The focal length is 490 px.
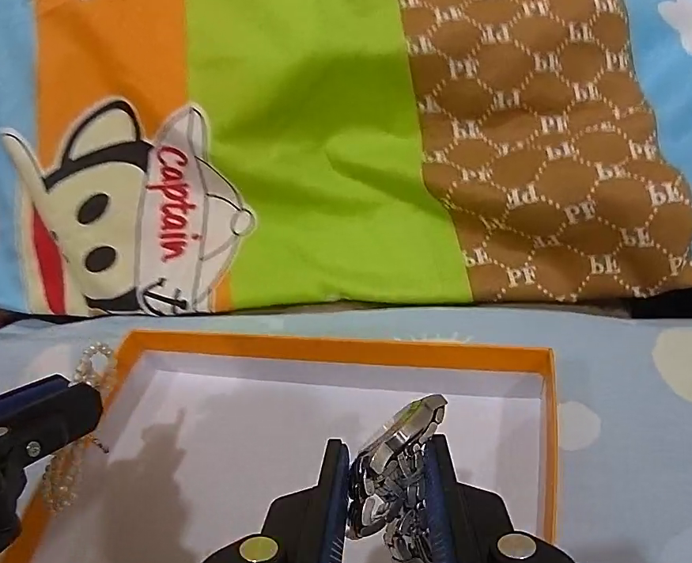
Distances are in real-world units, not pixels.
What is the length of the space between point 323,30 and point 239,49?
5.8 centimetres

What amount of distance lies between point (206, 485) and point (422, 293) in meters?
0.161

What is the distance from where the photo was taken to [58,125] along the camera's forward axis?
31.0 cm

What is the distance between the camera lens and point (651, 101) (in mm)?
238

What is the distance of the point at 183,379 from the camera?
243mm

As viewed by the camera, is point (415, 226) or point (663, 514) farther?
point (415, 226)

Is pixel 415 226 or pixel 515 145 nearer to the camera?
pixel 515 145

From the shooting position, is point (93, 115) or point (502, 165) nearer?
point (502, 165)

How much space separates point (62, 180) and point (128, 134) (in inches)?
2.35

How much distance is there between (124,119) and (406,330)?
0.251 metres

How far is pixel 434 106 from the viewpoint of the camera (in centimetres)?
28.1

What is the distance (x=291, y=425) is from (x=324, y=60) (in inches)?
8.25

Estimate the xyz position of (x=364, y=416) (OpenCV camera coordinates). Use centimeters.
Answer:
(0.8, 5.7, 20.4)

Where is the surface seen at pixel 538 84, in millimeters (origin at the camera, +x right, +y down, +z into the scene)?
(110, -119, 257)

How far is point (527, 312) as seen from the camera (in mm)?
240

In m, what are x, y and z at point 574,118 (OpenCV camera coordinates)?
(0.130, -0.099, 0.253)

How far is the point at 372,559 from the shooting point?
6.16 inches

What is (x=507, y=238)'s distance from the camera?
0.274 meters

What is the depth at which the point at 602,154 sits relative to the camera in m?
0.231

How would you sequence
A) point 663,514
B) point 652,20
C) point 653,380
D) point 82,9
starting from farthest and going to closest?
point 82,9 → point 652,20 → point 653,380 → point 663,514

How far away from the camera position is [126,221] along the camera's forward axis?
324 mm

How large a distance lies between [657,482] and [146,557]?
0.210 meters

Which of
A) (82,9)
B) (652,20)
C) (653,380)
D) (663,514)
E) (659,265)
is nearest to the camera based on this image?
(663,514)
